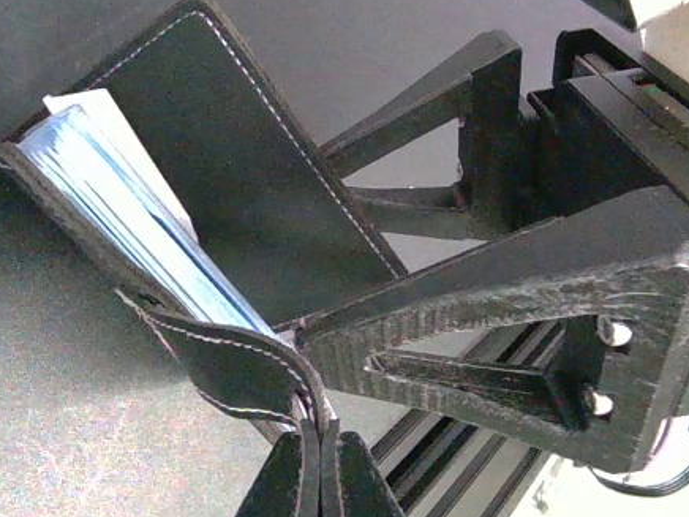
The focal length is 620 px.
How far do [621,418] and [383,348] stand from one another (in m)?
0.052

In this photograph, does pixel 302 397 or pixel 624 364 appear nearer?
pixel 302 397

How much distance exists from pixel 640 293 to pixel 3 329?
160mm

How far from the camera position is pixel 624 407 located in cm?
13.1

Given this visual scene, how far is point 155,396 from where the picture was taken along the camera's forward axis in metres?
0.203

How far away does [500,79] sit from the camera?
172mm

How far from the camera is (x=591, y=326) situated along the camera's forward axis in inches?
5.07

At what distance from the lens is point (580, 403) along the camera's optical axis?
0.462 feet

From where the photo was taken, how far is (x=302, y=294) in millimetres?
166

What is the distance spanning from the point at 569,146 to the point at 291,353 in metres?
0.099

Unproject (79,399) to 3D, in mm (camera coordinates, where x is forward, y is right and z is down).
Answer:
(184, -80, 43)

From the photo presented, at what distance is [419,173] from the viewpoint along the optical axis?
1.047 feet

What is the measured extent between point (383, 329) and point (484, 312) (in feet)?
0.068

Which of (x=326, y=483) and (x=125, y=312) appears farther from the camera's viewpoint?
(x=125, y=312)

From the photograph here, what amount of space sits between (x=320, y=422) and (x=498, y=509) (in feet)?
0.945

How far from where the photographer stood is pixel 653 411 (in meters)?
0.128

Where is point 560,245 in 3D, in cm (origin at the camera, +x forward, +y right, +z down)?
(11.7, 4.0, -0.2)

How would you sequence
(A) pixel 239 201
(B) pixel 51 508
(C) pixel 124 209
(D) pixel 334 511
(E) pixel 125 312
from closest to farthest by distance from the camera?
(D) pixel 334 511 < (C) pixel 124 209 < (A) pixel 239 201 < (B) pixel 51 508 < (E) pixel 125 312

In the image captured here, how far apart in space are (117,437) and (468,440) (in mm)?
197

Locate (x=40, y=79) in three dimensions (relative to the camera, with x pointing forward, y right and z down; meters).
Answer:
(0.183, -0.092, -0.054)

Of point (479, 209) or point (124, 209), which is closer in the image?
point (124, 209)

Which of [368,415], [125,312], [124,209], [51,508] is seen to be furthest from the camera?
[368,415]

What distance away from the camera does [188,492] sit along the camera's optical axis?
0.209 meters
